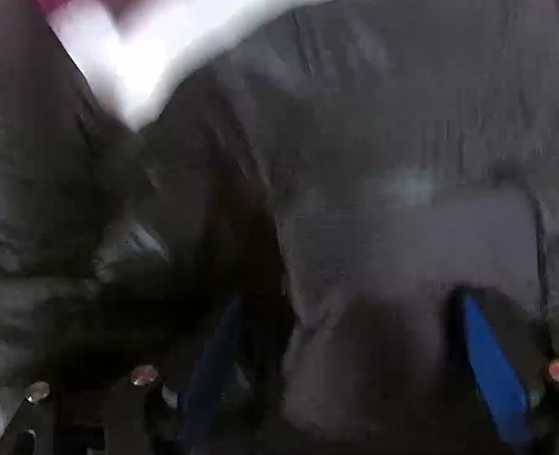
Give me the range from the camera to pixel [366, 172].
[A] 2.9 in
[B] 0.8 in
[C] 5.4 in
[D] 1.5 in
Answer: [C] 5.4 in
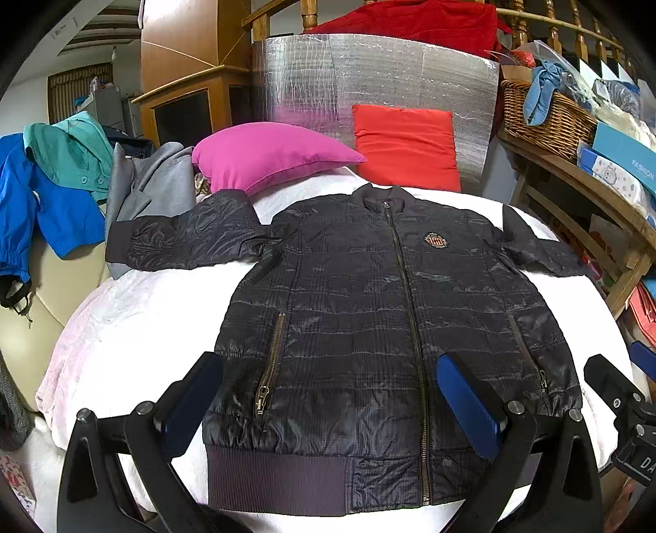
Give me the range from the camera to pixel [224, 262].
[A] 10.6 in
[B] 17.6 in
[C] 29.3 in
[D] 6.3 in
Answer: [B] 17.6 in
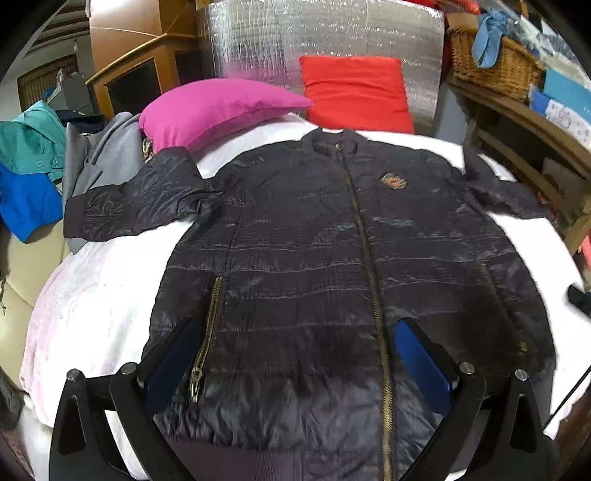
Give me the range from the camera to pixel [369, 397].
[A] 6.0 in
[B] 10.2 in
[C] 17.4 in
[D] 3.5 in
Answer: [A] 6.0 in
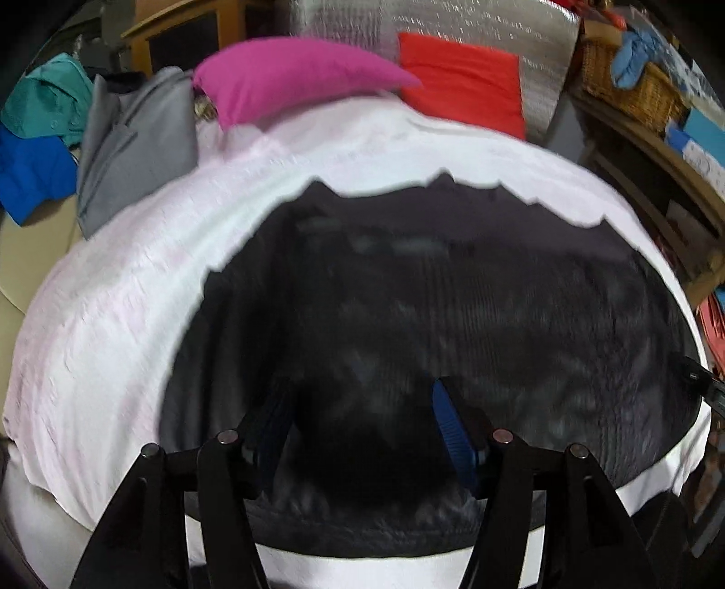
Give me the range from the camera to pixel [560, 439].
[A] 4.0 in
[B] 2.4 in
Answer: [A] 4.0 in
